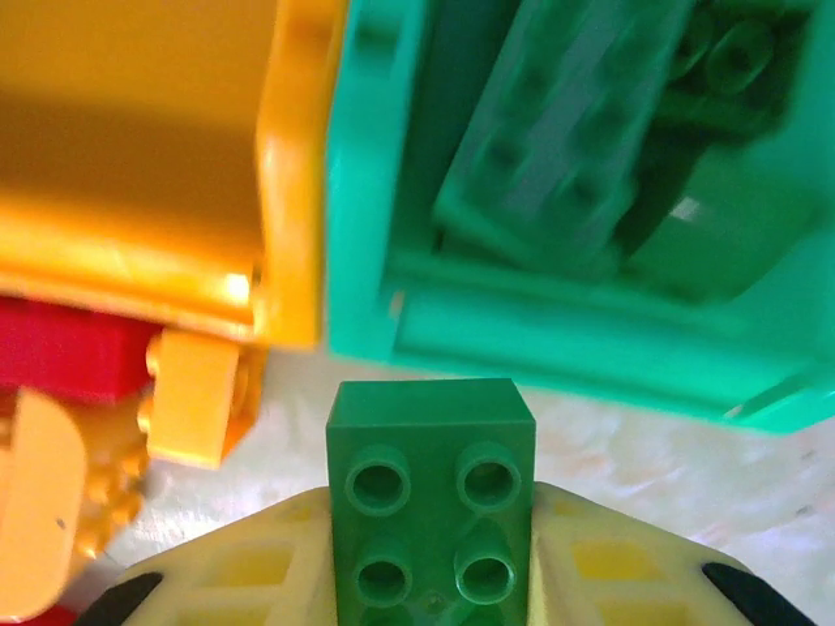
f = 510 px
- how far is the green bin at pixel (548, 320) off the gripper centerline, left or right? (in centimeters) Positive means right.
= 2.6
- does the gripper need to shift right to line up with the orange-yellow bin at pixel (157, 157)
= no
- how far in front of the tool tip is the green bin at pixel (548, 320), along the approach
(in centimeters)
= 3.0
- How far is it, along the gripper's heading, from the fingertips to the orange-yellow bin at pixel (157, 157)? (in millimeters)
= 81
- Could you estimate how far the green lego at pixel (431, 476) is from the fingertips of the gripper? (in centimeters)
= 2.1
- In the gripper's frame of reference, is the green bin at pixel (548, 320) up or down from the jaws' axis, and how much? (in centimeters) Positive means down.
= -2.5
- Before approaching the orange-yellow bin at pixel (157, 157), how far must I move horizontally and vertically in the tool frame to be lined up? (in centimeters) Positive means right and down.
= -7.7, -5.2
